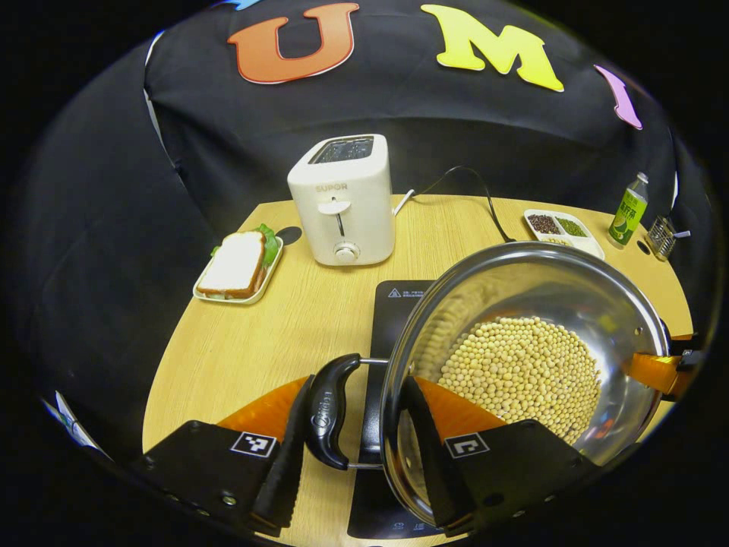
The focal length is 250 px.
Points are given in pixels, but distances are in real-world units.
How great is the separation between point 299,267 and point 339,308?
0.363 ft

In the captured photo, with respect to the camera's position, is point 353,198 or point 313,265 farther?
point 313,265

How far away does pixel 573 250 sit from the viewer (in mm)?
155

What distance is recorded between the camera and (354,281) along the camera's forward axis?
331mm

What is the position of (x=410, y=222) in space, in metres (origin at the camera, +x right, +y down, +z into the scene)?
(0.081, -0.103, 0.415)

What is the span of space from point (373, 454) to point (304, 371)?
0.425 feet

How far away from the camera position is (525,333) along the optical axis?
0.182m

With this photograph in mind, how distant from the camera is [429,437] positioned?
0.232 feet

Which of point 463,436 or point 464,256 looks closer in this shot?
point 463,436

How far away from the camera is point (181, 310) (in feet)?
1.794

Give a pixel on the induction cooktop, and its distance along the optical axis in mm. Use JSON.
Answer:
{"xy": [395, 300], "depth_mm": 246}

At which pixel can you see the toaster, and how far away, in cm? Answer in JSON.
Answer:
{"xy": [342, 200], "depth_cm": 26.0}

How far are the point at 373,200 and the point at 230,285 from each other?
0.760 feet

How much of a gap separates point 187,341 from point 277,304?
0.541 ft

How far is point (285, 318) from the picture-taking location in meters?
0.298

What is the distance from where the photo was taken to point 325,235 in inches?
11.86

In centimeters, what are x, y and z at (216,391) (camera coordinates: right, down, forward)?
(-18.4, 16.5, 22.6)

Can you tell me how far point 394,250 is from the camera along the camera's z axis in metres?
0.368

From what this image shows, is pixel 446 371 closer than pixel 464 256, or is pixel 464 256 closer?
pixel 446 371
